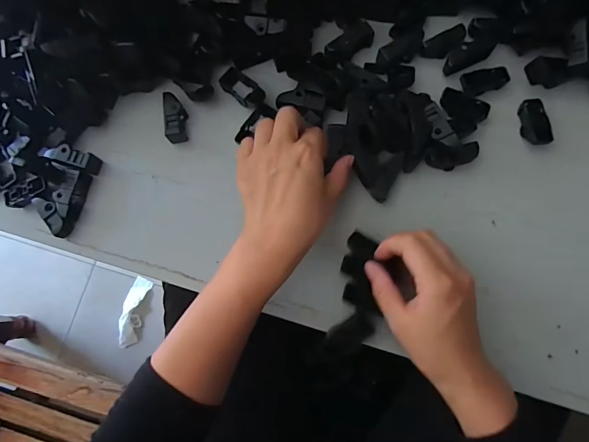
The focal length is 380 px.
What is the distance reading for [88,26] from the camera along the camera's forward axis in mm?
344

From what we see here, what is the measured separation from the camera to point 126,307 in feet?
2.989

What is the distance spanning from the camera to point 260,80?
39.2cm

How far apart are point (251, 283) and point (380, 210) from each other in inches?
6.04

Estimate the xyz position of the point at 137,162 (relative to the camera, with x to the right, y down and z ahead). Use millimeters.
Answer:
(-164, -61, 394)

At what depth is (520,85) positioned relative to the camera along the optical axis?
0.382 meters

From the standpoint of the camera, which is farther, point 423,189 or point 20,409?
point 20,409

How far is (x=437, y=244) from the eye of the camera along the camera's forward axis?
29.3cm

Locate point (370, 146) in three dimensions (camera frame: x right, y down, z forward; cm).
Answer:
(7.2, -7.1, 36.6)

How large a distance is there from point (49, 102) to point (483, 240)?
1.413 ft

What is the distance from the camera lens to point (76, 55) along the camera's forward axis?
353 mm

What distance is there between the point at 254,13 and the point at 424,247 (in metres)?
0.276

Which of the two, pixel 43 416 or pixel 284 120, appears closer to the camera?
pixel 284 120

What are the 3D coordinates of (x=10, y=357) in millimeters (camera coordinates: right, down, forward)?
(-466, 223, 614)

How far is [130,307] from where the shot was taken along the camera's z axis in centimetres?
91.4

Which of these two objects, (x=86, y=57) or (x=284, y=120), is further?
(x=86, y=57)

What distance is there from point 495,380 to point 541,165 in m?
0.205

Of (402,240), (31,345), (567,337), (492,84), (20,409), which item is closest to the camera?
(402,240)

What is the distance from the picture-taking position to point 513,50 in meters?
0.390

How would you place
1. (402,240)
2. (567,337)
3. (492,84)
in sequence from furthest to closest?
1. (492,84)
2. (567,337)
3. (402,240)

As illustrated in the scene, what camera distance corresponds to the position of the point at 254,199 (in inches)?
12.13

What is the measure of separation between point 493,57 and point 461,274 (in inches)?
9.69

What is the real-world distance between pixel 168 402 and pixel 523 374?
0.290m
